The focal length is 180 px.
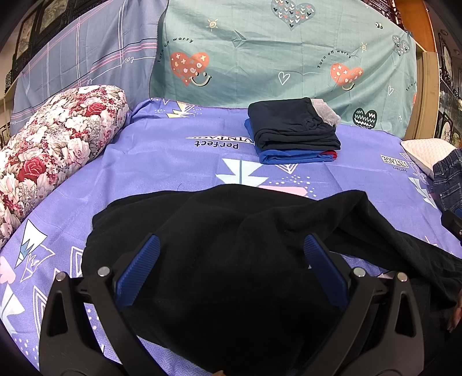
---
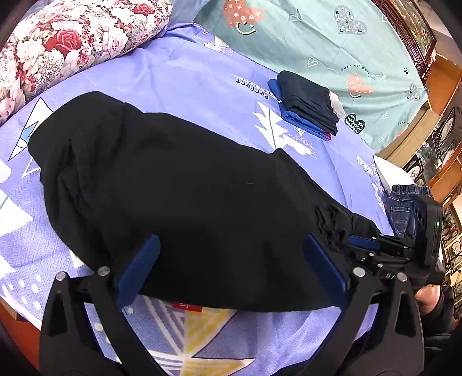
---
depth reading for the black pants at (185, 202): 0.14 m
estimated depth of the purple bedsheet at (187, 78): 0.33 m
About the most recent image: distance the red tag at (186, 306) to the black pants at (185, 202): 0.08 m
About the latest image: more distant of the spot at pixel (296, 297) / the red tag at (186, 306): the spot at pixel (296, 297)
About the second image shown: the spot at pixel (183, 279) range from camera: 0.10 m
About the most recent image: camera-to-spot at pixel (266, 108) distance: 0.41 m
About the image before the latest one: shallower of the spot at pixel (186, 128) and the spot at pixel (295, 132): the spot at pixel (295, 132)
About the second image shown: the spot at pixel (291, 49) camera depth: 0.50 m
